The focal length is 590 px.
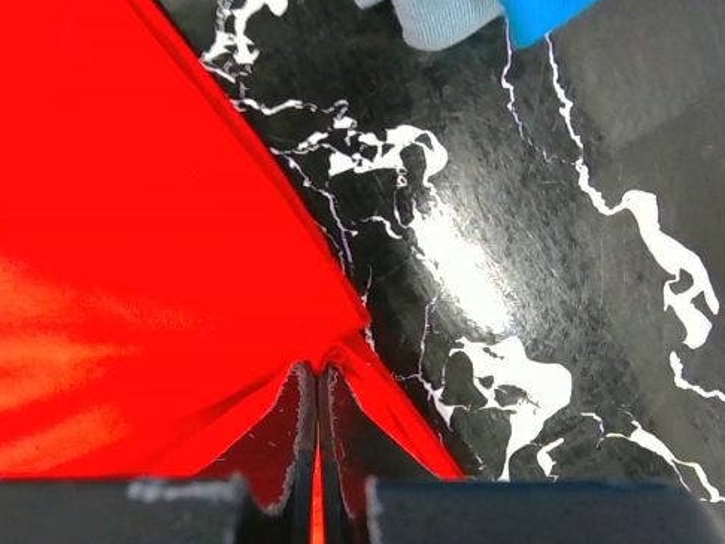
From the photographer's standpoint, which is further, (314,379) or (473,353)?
(473,353)

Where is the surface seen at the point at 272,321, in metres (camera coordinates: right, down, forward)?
(-0.026, 0.014, 0.165)

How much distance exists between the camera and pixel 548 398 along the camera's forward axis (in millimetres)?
180

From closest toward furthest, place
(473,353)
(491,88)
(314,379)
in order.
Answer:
(314,379) → (491,88) → (473,353)

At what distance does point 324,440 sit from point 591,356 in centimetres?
10.9

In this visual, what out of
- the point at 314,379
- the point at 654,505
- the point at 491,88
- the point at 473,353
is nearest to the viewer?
the point at 654,505

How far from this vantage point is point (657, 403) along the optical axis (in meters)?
0.18

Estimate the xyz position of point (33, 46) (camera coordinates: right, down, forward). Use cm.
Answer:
(-8.3, -5.7, 14.5)

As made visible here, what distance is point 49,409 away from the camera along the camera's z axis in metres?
0.17

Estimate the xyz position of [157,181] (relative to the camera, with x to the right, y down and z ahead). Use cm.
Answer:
(-5.5, -2.4, 15.4)

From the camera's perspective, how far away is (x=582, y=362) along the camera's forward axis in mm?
177

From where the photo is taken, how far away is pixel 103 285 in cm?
16.1

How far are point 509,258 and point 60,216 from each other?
4.92 inches

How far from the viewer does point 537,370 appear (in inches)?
6.97

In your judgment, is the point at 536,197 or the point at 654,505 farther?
the point at 536,197

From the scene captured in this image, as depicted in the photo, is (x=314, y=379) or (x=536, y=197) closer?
(x=314, y=379)

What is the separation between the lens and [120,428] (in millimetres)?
174

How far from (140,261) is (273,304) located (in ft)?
0.13

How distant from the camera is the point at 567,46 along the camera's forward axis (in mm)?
151

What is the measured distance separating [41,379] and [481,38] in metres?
0.16

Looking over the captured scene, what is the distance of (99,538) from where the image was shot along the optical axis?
3.0 cm

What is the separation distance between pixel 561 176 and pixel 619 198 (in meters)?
0.02

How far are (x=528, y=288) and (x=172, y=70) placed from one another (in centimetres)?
11.3
